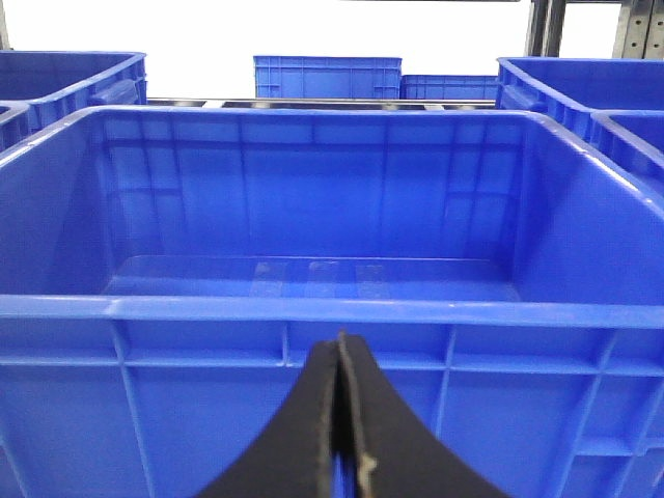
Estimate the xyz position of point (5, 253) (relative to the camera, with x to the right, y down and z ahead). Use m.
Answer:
(-0.218, 0.010, 0.338)

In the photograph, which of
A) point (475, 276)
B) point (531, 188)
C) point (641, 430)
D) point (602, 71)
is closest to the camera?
point (641, 430)

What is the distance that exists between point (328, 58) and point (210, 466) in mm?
1240

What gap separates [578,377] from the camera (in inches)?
8.51

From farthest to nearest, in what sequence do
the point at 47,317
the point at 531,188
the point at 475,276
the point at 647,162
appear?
the point at 475,276, the point at 531,188, the point at 647,162, the point at 47,317

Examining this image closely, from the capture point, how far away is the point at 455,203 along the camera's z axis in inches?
19.67

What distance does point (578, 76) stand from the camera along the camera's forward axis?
2.418 feet

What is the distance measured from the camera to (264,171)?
19.23 inches

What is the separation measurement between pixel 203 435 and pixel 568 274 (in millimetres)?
285

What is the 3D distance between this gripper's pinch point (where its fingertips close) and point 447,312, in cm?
9.1

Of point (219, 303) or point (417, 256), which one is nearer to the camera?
point (219, 303)

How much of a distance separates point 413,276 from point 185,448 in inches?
12.00

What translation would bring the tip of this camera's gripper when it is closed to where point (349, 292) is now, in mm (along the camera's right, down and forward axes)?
(12, 19, 360)

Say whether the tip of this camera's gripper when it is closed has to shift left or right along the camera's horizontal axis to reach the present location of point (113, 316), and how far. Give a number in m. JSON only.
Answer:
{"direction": "left", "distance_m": 0.086}

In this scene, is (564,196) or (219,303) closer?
(219,303)

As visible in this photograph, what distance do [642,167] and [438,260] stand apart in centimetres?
20.6

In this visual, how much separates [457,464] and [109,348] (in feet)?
0.587

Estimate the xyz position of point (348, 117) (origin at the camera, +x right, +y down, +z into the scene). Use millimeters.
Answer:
(11, -110, 464)

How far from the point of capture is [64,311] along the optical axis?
19.7 centimetres

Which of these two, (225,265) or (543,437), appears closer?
(543,437)

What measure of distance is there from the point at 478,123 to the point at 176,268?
323 mm

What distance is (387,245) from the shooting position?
521mm

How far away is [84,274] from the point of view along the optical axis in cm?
44.5

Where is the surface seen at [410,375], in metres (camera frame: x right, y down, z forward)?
(0.032, 0.058, 0.218)

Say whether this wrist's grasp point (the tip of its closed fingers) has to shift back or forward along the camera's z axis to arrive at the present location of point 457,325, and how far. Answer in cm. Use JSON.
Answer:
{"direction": "forward", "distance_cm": 8.5}

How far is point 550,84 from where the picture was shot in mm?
742

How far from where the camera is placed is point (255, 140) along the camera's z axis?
475 mm
